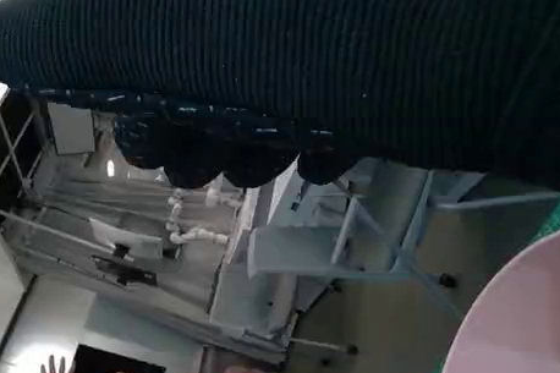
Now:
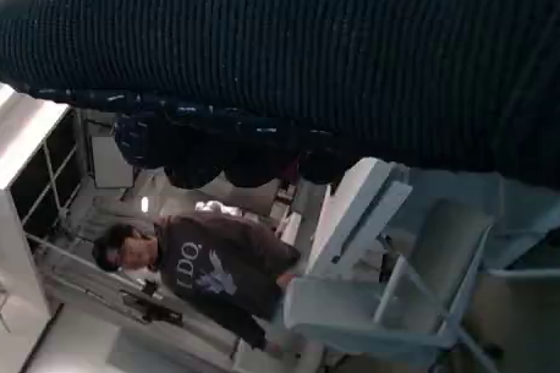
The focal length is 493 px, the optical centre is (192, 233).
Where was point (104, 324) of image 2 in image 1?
[80, 291]
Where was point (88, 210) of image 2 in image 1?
[52, 179]
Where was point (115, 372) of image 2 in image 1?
[95, 336]
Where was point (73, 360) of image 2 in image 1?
[53, 328]
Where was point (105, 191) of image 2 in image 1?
[68, 157]
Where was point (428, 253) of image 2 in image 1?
[381, 194]
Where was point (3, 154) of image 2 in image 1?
out of view
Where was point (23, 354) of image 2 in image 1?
[1, 327]
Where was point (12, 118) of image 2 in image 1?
out of view
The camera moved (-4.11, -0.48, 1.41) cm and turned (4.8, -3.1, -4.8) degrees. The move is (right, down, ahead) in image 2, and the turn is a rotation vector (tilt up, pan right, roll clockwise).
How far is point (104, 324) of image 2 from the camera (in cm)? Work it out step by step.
Match in image 1: (80, 291)
Lens distortion: small
With the camera's turn undone = (80, 291) rotated by (-4.8, 3.1, 4.8) degrees = (100, 324)
Parallax in x = 100 - 104 = -4 px, too small to triangulate
Depth by eye ~ 453.0 cm
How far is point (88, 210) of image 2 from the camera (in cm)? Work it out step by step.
Match in image 1: (52, 179)
Lens distortion: small
With the camera's turn undone = (52, 179) rotated by (-4.8, 3.1, 4.8) degrees = (84, 211)
Parallax in x = 84 - 88 = -4 px, too small to triangulate
Depth by eye ~ 501.4 cm
